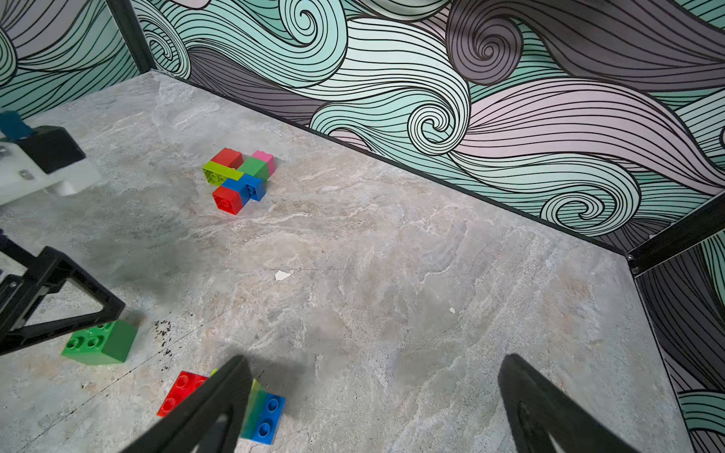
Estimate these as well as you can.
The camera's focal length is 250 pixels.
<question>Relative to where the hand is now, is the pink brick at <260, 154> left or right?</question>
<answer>Left</answer>
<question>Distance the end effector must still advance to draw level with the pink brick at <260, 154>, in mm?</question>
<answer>398 mm</answer>
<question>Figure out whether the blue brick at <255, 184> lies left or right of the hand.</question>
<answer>Left</answer>
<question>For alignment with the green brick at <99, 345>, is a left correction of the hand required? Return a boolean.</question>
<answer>True</answer>
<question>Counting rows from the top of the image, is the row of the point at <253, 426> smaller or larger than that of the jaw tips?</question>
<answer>Larger</answer>
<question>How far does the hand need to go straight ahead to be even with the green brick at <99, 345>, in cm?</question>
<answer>10.6 cm</answer>
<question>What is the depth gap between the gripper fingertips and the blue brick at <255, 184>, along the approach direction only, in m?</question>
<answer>0.333 m</answer>
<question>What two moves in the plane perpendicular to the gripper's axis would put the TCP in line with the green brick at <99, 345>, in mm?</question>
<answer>Left by 263 mm and down by 120 mm</answer>
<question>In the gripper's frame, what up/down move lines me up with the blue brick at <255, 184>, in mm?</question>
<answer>Down by 44 mm</answer>
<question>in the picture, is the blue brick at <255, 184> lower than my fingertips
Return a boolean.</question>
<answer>False</answer>
